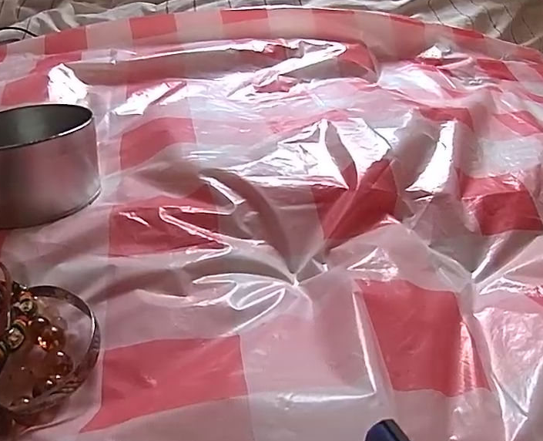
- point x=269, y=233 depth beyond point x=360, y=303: 2.5 inches
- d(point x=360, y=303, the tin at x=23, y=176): 7.3 inches
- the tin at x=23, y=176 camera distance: 9.2 inches
